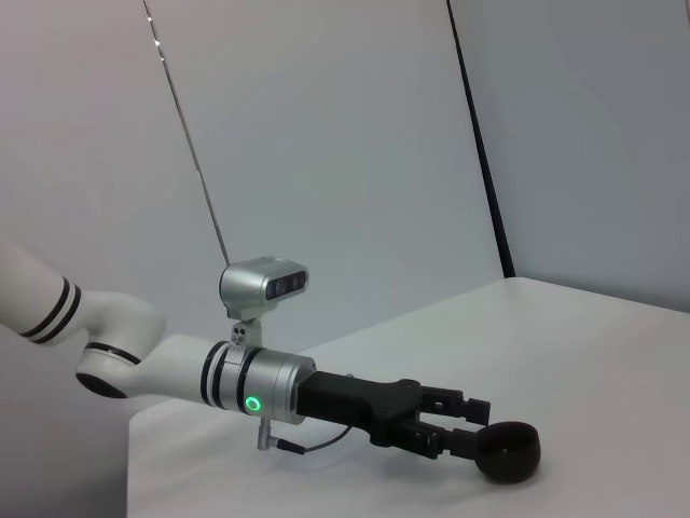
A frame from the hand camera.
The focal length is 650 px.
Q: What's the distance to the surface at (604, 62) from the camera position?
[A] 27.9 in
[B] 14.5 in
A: A
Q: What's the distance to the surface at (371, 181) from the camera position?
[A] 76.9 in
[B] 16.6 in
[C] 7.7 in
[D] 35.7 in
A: D
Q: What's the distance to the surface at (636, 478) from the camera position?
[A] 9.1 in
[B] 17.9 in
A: B
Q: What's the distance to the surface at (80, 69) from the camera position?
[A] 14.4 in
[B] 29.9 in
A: B
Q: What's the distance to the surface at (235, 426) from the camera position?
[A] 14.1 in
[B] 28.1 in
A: B
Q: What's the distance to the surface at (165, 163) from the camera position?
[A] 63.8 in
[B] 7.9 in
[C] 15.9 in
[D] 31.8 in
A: D
